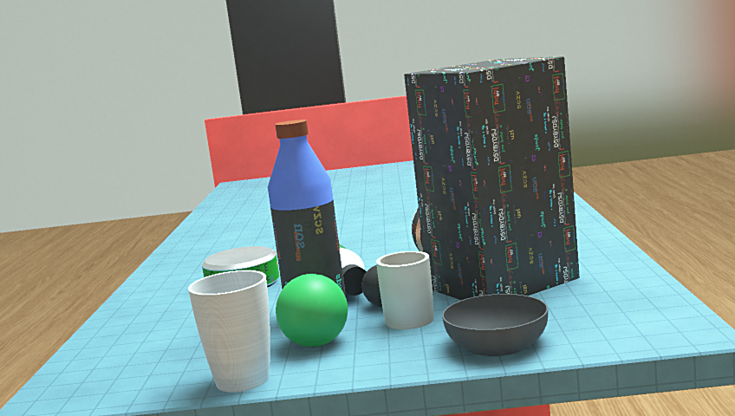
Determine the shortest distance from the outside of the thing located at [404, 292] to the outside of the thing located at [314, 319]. 3.6 cm
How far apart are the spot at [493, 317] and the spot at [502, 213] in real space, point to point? 10.4 cm
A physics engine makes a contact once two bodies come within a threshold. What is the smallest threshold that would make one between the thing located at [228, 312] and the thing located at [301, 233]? 9.2 cm
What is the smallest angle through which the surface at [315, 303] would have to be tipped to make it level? 63°
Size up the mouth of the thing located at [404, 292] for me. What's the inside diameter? 4.2 cm
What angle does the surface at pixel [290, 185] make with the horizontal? 67°
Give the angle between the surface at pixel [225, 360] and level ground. 82°
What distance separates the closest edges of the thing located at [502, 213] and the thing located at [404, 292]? 4.3 cm
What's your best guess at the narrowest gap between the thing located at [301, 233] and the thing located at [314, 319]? 1.6 cm
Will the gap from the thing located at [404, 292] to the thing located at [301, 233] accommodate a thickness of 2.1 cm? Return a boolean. true
